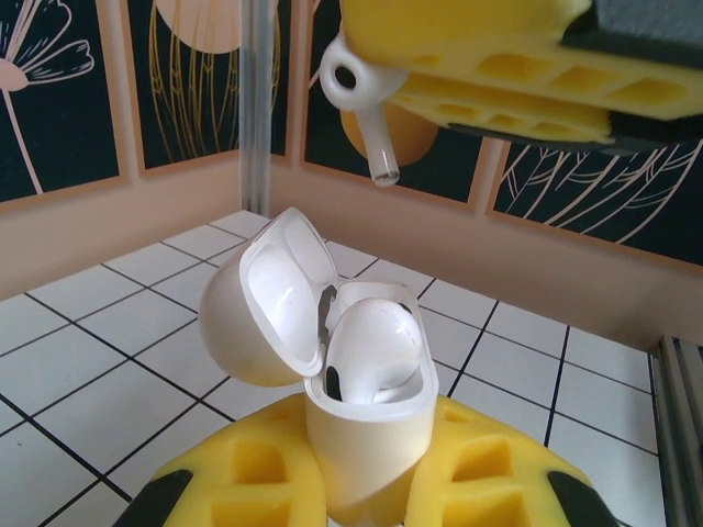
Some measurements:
Compare the spot at pixel (218, 47) with the open charging case at pixel (368, 378): which one is closer to the camera?
[a] the spot at pixel (218, 47)
[b] the open charging case at pixel (368, 378)
b
Compare the spot at pixel (670, 216) with the spot at pixel (611, 146): which one is closer to the camera?
[a] the spot at pixel (670, 216)
[b] the spot at pixel (611, 146)
b
Compare the spot at pixel (375, 413) with the spot at pixel (623, 180): which one is closer to the camera?
[a] the spot at pixel (375, 413)
[b] the spot at pixel (623, 180)
a
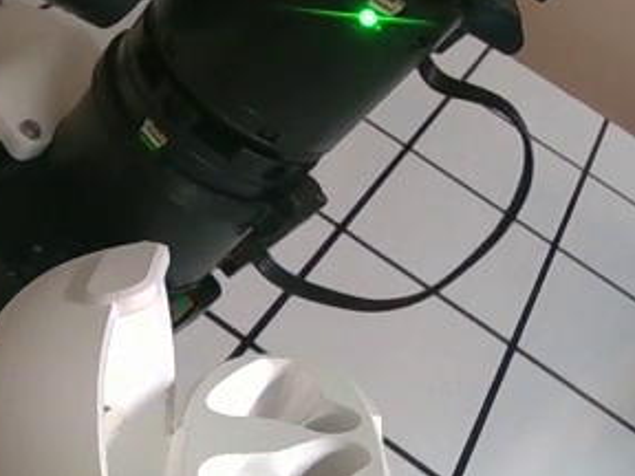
Compare the spot at pixel (323, 20) with the spot at pixel (314, 148): which one is closer to the camera?
[a] the spot at pixel (314, 148)
[b] the spot at pixel (323, 20)
b
Compare the spot at pixel (345, 144) with the spot at pixel (157, 274): which one is closer to the camera?
[a] the spot at pixel (345, 144)
[b] the spot at pixel (157, 274)
b
Compare the spot at pixel (270, 84) with the spot at pixel (572, 45): which one is closer to the camera?
[a] the spot at pixel (270, 84)
[b] the spot at pixel (572, 45)
a
